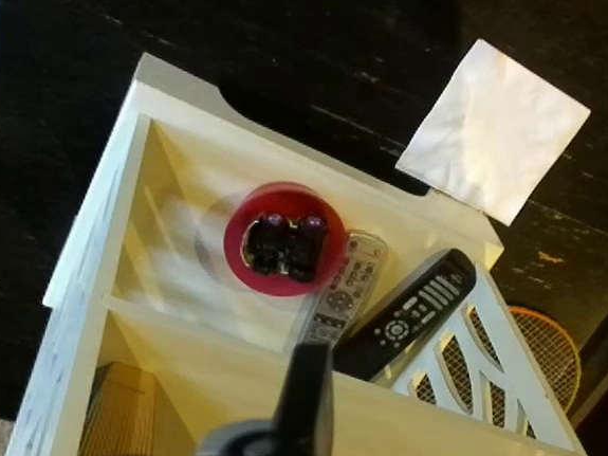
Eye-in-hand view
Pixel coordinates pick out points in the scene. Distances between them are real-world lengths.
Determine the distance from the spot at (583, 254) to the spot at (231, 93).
47.2 cm.
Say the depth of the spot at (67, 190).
88.0 cm.
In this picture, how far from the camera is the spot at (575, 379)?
105.1 cm.
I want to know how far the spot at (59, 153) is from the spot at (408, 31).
38.8 cm.
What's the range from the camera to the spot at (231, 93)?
84.2 cm.
